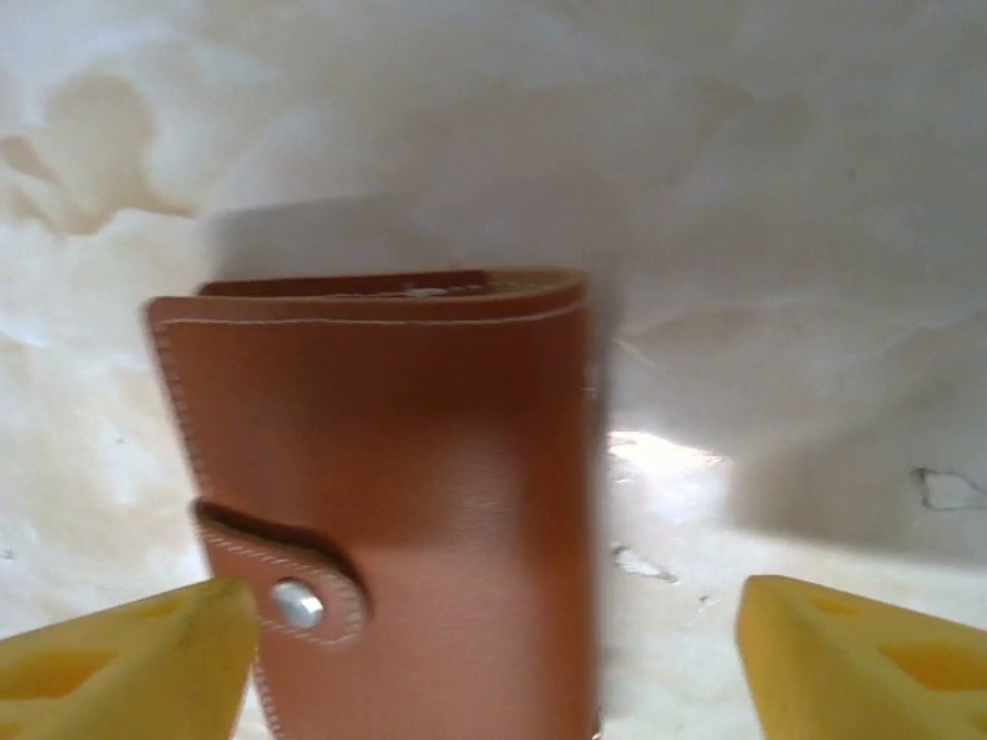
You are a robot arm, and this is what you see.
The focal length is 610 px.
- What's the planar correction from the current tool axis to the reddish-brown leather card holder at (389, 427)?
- The gripper should go 1.7 centimetres to the left and 2.5 centimetres up.
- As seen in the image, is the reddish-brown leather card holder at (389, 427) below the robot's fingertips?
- No.
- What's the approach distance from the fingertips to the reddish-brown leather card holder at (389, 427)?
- Still 1.2 centimetres.
